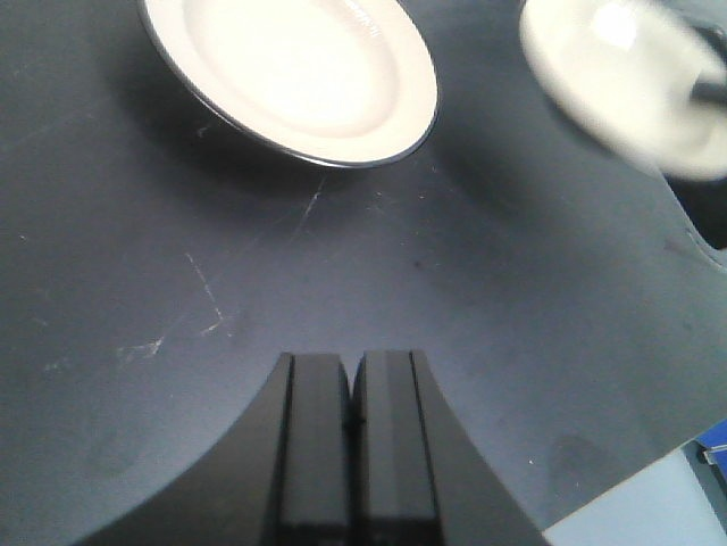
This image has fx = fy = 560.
Is the spot at (251, 278) less than 14 centimetres out from the lens? Reply YES or NO.
NO.
Is the spot at (688, 204) less than 100 centimetres out from the lens? Reply YES or NO.
YES.
Is the spot at (232, 489) less than 4 centimetres out from the lens? Reply YES or NO.
NO.
Is the spot at (243, 152) less than 70 centimetres out from the lens? Reply YES or NO.
YES.
Is the spot at (201, 300) less than 60 centimetres out from the lens? Reply YES or NO.
YES.
Is the spot at (317, 299) less than 20 centimetres out from the lens? Reply YES or NO.
NO.
Measure the spot at (201, 300) to the spot at (251, 278), straight line. A rough figure will do. Reply in plain English.
The real-world distance between the spot at (201, 300) and the spot at (251, 278) is approximately 3 centimetres.
Guess how far the spot at (683, 102) is from the lens. A rough figure will do. Reply in plain English.
The z-distance from the camera to the spot at (683, 102) is 44 centimetres.
